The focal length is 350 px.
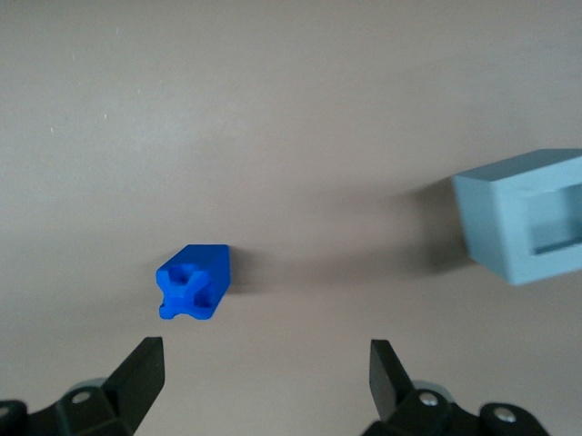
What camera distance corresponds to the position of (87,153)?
358mm

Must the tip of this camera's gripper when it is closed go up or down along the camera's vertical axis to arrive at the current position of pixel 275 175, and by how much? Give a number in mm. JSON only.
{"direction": "up", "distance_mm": 97}

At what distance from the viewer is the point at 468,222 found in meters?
0.340

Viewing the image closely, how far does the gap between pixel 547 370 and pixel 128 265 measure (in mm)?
478

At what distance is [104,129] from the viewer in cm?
35.3

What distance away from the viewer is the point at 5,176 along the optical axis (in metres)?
0.366

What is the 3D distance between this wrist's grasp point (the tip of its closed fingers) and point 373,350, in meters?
0.046

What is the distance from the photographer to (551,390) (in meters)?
0.392

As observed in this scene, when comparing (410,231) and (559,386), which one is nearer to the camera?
(410,231)

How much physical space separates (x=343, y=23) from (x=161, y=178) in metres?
0.235

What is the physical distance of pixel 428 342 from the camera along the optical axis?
0.385 meters

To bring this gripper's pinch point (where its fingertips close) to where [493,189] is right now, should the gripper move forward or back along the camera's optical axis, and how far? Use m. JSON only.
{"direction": "forward", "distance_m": 0.119}

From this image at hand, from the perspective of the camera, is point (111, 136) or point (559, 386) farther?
point (559, 386)

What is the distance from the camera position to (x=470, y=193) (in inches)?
12.54

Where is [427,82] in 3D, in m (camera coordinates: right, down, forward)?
(0.128, -0.131, 0.335)

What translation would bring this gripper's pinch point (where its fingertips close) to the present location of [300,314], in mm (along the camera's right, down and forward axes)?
(16, 52, 229)

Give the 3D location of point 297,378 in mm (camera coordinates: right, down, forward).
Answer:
(3, 183, 399)

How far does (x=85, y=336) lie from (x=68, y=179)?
7.07 inches

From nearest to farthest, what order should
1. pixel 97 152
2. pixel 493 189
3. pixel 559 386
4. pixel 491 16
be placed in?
pixel 493 189 < pixel 491 16 < pixel 97 152 < pixel 559 386

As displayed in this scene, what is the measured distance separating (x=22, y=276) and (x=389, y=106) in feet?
1.426

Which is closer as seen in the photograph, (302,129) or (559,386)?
(302,129)

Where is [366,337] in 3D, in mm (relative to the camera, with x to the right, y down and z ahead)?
(79, 132, 387)

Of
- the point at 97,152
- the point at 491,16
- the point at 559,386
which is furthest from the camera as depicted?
the point at 559,386

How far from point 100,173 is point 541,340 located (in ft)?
1.661

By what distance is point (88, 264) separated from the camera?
15.00 inches

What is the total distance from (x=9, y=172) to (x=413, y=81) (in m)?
0.423

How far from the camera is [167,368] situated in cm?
40.2
